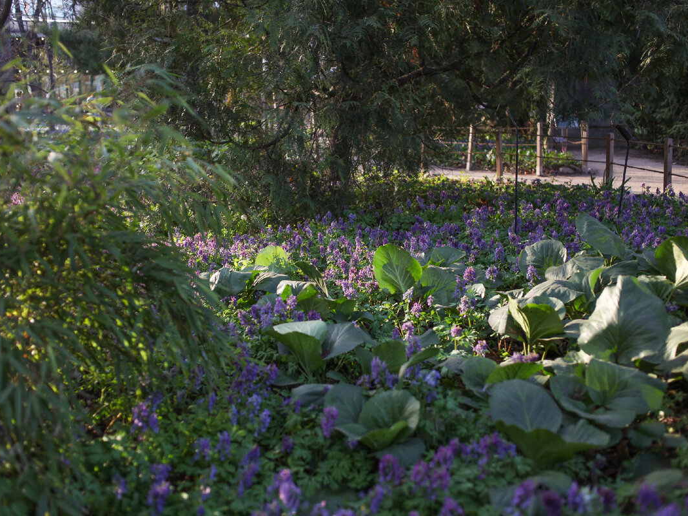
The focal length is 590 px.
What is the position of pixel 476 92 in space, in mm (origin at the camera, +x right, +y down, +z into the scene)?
(1590, -1980, 7101)

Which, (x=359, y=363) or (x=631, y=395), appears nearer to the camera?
(x=631, y=395)

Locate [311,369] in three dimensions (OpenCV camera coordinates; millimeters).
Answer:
(-145, 493, 2602)

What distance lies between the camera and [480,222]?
4.93 m

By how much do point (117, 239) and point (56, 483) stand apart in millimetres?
785

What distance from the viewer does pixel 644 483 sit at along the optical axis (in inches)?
65.5

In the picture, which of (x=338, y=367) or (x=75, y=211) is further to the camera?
(x=338, y=367)

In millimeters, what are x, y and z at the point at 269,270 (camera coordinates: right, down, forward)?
(-471, 79, 3715)

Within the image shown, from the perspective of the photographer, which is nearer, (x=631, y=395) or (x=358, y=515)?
(x=358, y=515)

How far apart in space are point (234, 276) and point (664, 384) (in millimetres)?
2221

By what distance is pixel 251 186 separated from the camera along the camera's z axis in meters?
5.56

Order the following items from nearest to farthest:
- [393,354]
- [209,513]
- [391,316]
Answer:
[209,513]
[393,354]
[391,316]

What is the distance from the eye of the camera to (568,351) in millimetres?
2664

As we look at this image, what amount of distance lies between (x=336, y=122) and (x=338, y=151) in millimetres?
521

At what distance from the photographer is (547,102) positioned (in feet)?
19.5

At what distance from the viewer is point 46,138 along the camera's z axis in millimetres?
2118

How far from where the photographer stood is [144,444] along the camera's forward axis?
198 centimetres

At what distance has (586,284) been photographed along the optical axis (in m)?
3.07

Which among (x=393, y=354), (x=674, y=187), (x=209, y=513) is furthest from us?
(x=674, y=187)

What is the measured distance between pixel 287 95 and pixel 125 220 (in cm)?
350

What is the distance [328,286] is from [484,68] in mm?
3741

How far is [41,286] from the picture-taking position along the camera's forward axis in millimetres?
1970

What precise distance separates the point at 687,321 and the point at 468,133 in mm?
6968
